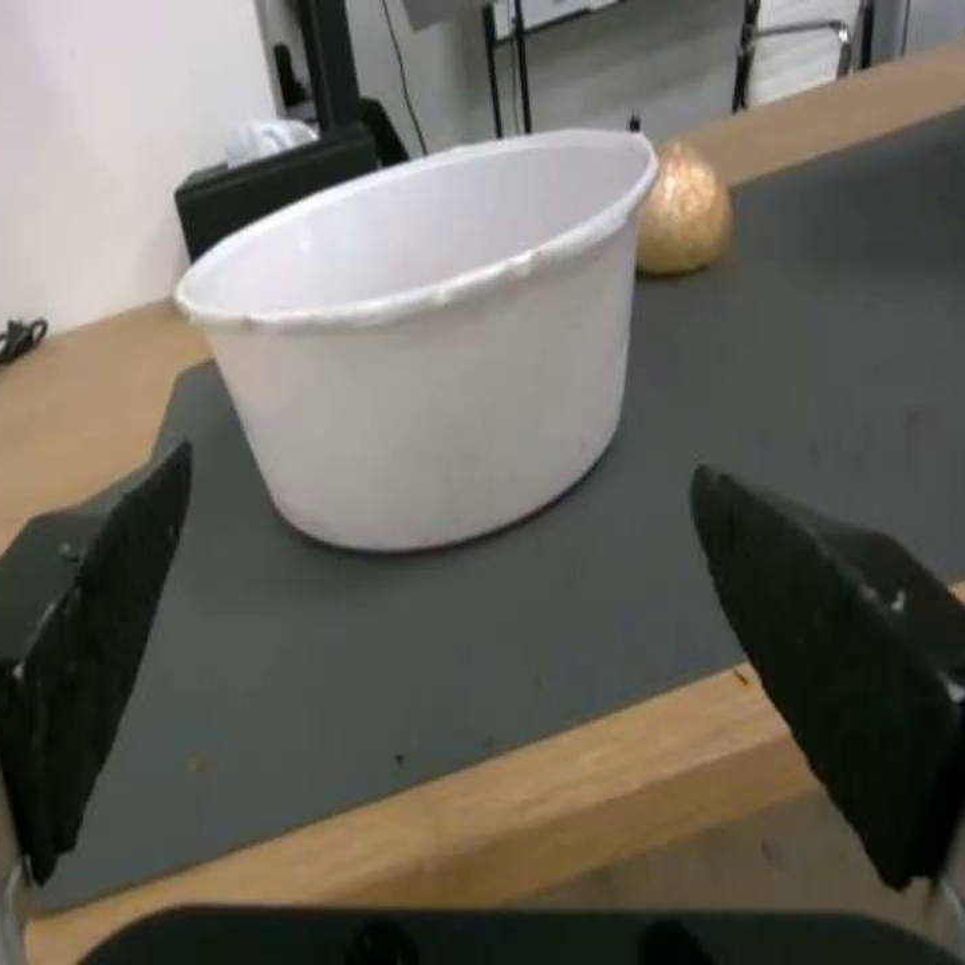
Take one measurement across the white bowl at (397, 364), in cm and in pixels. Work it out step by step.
Actual size ≈ 16.7 cm
Edge pixels: (243, 421), (633, 278)
Size in pixels = √((633 − 243)² + (421 − 278)²) = 415 px
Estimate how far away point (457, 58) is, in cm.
281.1
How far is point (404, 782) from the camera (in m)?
0.20
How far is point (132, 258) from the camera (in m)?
0.76
